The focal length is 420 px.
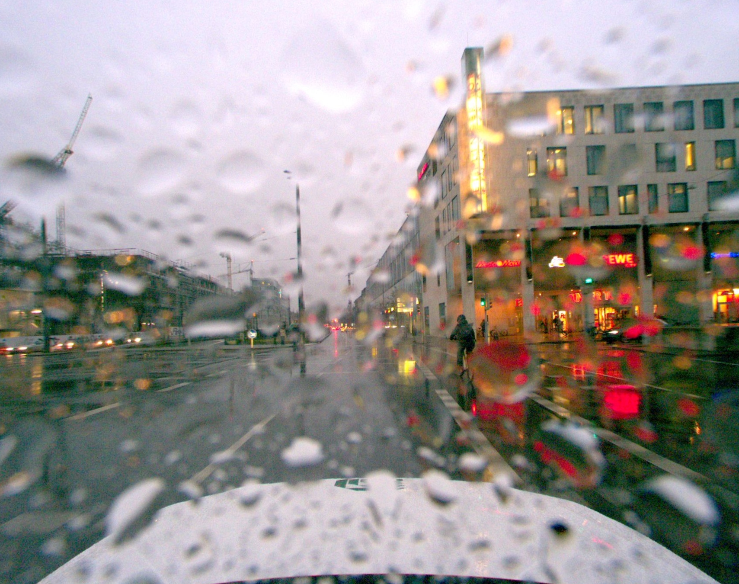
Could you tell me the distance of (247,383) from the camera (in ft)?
95.4

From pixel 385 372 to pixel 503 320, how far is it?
13.9 meters

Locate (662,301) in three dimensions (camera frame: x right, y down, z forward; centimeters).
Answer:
(2716, 92, 3930)

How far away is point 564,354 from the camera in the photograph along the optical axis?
52.8 ft

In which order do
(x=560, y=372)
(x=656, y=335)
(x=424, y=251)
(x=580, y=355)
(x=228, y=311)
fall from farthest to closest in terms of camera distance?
1. (x=424, y=251)
2. (x=228, y=311)
3. (x=656, y=335)
4. (x=580, y=355)
5. (x=560, y=372)

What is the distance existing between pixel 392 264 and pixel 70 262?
64.5 m

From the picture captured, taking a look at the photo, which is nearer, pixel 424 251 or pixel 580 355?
pixel 580 355

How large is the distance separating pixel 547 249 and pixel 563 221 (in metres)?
3.83

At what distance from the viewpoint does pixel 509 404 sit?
24.3 feet

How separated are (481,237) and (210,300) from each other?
24.2 m

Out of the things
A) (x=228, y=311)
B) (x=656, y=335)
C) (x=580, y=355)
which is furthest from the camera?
(x=228, y=311)

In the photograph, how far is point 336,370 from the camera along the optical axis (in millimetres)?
12792

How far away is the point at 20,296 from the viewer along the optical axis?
193ft

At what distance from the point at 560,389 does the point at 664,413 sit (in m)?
2.51

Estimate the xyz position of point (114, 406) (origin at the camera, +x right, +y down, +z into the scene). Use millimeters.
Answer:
(-4919, 2191, 7879)

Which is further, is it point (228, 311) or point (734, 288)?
point (734, 288)

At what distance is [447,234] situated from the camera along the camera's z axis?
4084cm

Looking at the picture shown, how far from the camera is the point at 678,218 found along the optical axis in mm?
36512

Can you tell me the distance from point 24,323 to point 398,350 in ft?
179

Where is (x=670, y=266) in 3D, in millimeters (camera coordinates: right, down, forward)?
(27891, -2224, 39603)

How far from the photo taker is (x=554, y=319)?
137 ft

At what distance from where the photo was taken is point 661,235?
39.9 meters

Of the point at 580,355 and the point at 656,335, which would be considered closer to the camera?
the point at 580,355
